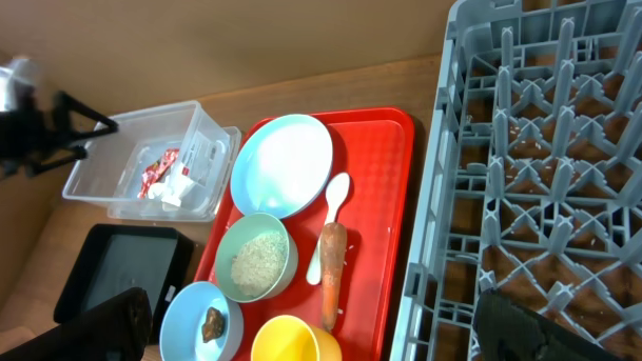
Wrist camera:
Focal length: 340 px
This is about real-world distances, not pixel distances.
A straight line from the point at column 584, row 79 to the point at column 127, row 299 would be 457 millimetres long.
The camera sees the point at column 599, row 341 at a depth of 290 millimetres.
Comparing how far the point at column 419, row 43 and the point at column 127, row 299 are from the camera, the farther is the point at column 419, row 43.
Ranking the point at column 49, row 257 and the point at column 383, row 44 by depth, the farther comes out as the point at column 49, row 257.
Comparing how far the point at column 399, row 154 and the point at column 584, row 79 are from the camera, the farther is the point at column 399, row 154.
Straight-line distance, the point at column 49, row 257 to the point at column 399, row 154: 823 millimetres.
